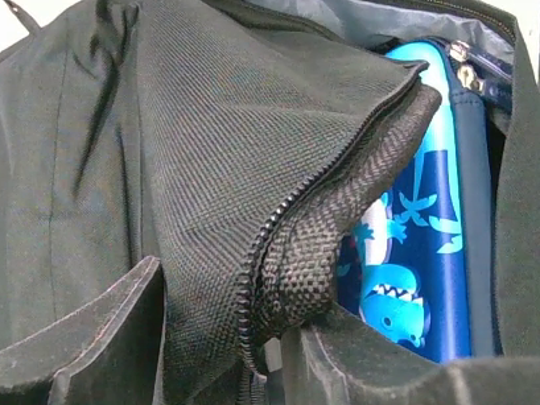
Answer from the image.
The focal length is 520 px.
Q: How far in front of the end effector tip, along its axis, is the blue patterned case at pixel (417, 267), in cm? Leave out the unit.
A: 5
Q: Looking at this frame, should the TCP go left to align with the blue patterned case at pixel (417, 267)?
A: Nope.
